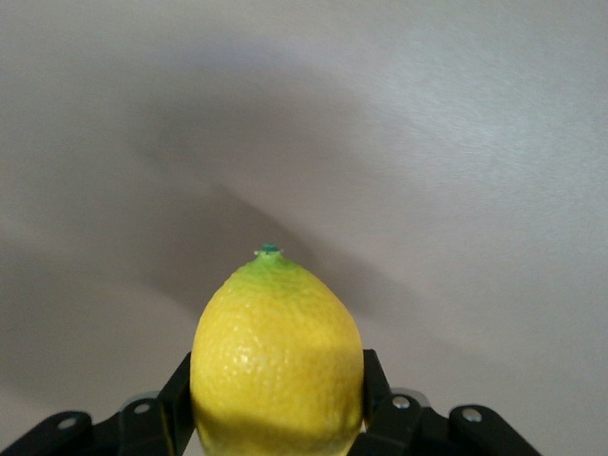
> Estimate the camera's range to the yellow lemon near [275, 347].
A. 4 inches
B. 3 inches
A
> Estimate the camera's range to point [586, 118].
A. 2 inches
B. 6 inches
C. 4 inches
B
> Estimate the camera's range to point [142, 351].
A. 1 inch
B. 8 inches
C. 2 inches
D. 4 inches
B
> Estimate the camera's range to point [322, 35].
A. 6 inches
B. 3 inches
A
